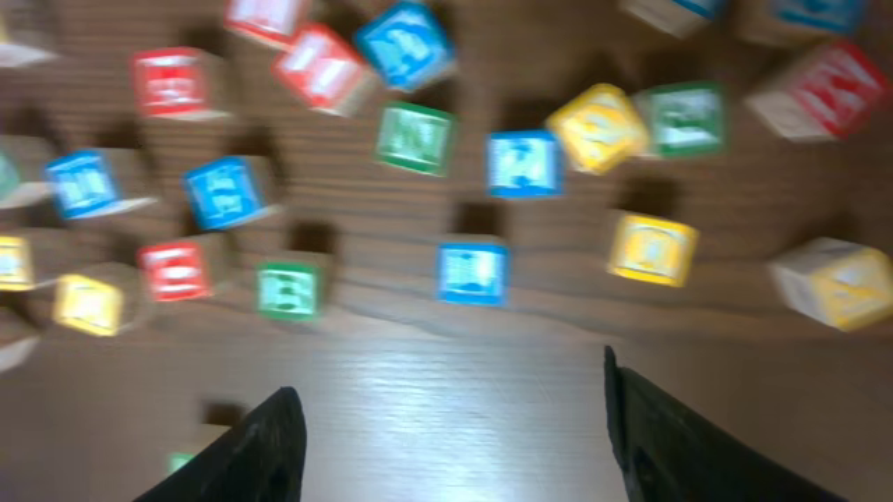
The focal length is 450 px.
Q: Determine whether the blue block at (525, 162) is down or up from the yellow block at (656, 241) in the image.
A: up
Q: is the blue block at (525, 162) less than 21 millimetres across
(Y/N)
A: N.
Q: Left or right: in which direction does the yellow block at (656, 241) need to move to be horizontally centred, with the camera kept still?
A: left
